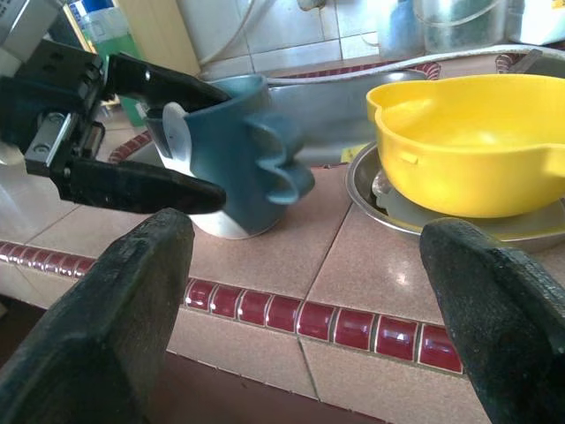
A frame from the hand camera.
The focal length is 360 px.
the spot at pixel 212,188 camera depth (mm) ... 179
the spot at pixel 269,336 camera depth (mm) ... 194
the spot at pixel 360,215 camera depth (mm) ... 243
the spot at pixel 436,161 camera depth (mm) ... 162
the spot at pixel 523,212 camera depth (mm) ... 166
